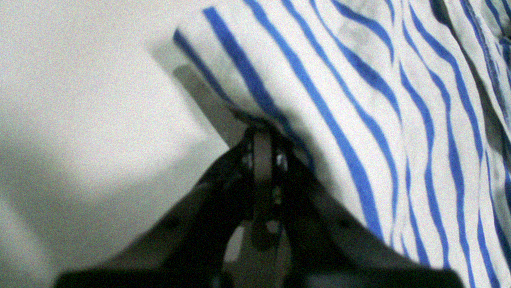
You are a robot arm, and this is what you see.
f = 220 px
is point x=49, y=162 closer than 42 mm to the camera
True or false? False
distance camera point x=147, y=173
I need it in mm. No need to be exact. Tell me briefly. Approximately 106 mm.
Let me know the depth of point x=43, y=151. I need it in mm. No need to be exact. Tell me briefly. Point x=43, y=151 sits about 95 mm away.
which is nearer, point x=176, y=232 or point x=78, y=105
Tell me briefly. Closer: point x=176, y=232
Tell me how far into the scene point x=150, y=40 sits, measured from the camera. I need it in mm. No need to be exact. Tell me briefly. Close to 112 mm.
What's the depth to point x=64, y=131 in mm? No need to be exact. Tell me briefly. 98 mm, roughly.
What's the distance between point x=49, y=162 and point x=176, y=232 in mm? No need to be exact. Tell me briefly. About 82 mm.
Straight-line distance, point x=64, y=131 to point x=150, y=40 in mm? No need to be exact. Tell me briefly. Estimated: 60 mm.
